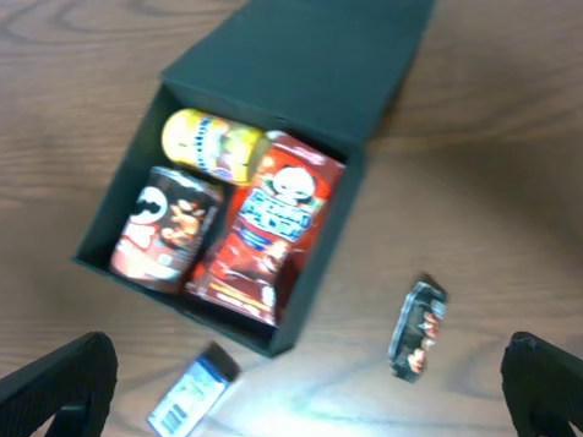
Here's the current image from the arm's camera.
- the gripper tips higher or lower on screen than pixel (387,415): higher
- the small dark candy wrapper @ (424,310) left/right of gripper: right
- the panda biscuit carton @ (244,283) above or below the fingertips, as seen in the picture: above
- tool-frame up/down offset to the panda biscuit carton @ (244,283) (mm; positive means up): -90
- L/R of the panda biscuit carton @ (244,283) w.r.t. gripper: left
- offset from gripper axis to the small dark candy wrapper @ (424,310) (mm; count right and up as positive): [98, -140]
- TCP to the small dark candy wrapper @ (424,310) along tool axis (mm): 204
